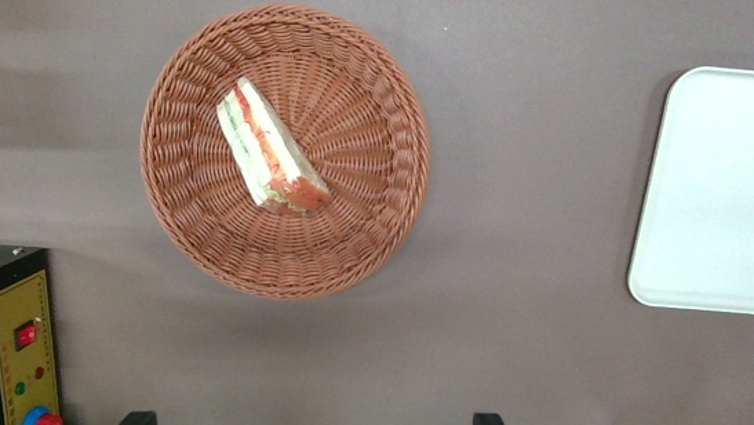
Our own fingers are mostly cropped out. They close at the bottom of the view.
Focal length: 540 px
Operator: Along the approach vector, what's the offset from the TCP to the sandwich?
a) 0.176 m
b) 0.247 m
c) 0.347 m
Robot: c)
Operator: Compute the x-y correction (tool frame, no approach) needed to point the gripper at the sandwich.
a) 0.068 m to the right and 0.092 m up
b) 0.068 m to the left and 0.092 m down
c) 0.068 m to the right and 0.092 m down
d) 0.068 m to the left and 0.092 m up
Robot: d)
